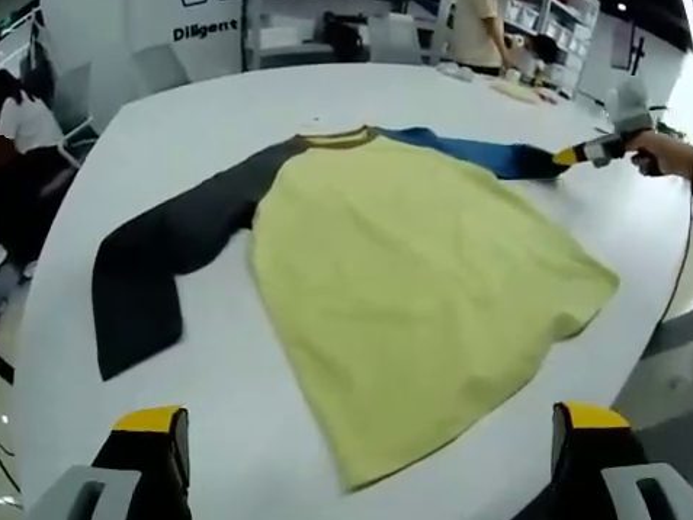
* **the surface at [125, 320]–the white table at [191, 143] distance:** 35.5 centimetres
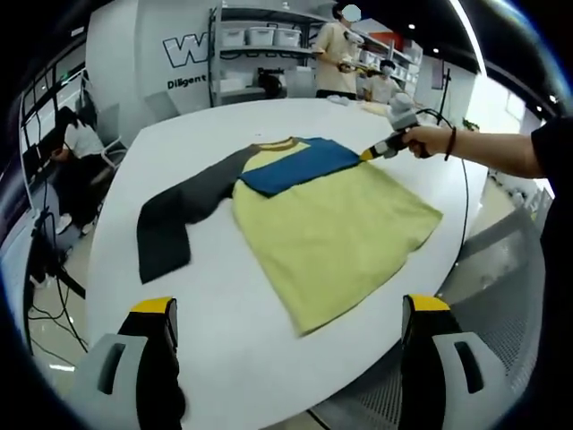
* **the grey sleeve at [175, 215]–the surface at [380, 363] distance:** 35.2 centimetres
